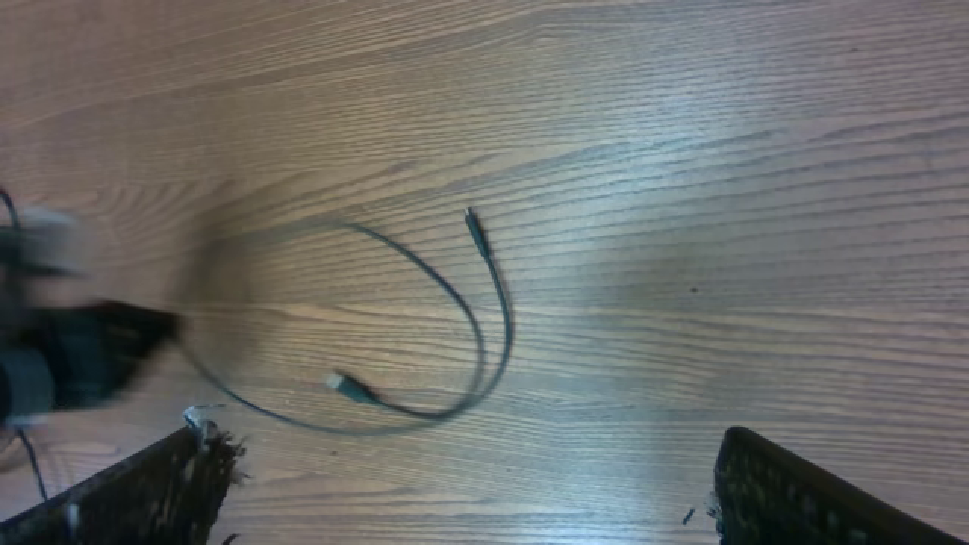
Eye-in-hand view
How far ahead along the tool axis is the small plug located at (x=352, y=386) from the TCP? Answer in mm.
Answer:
Along the tool axis, the small plug located at (x=352, y=386) sits beyond the tool tip by 285 millimeters.
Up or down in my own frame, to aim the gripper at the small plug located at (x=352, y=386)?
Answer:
For pointing at the small plug located at (x=352, y=386), the required vertical shift in the tool frame is down.
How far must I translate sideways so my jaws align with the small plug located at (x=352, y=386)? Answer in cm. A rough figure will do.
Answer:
Laterally, the small plug located at (x=352, y=386) lies away from the gripper tips by 12 centimeters to the left.
